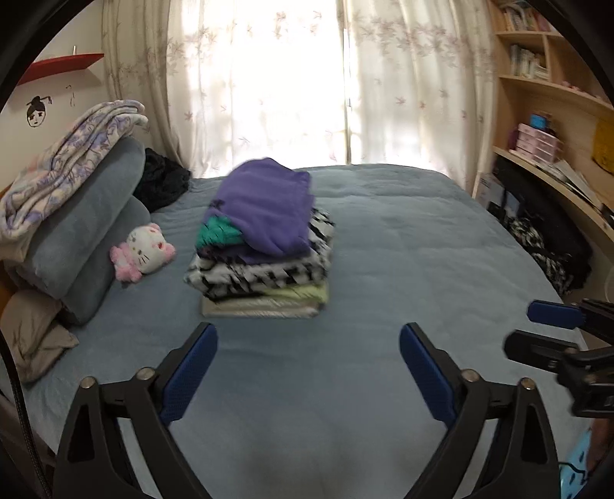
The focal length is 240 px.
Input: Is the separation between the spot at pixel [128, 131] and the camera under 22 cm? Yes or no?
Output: no
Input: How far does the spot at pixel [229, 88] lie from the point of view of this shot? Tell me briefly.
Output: The z-distance from the camera to the spot at pixel [229, 88] is 96.9 cm.
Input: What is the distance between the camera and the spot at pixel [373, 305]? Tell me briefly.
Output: The spot at pixel [373, 305] sits 51.6 cm from the camera.
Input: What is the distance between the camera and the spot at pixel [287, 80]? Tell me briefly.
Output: Seen from the camera, the spot at pixel [287, 80] lies at a depth of 96.1 cm.
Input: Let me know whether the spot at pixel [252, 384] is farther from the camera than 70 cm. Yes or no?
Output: no
